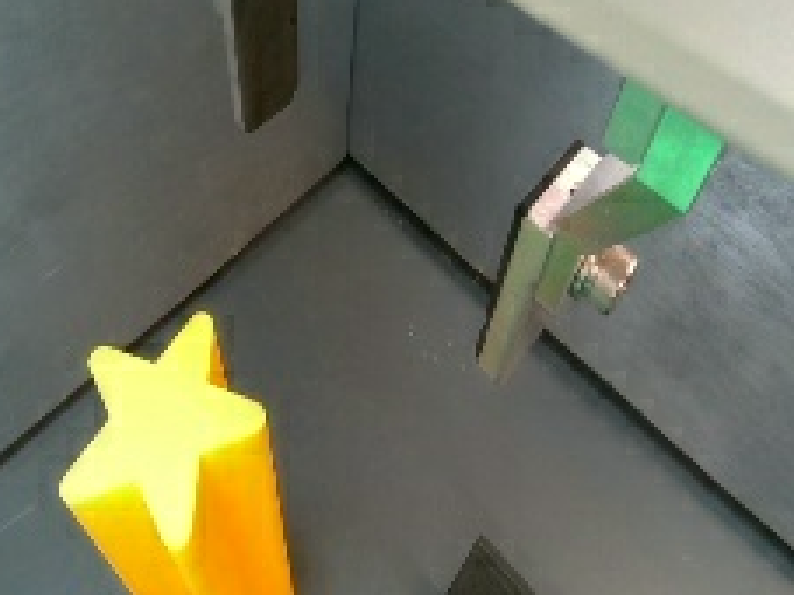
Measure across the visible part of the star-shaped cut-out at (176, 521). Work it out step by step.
True span ≈ 5.4 cm
Opposite edges: (108, 561), (272, 467)
Apparent span = √((272 - 108)² + (561 - 467)²) = 189 px
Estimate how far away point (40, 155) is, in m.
0.255
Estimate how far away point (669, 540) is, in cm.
28.5
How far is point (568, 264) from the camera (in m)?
0.106
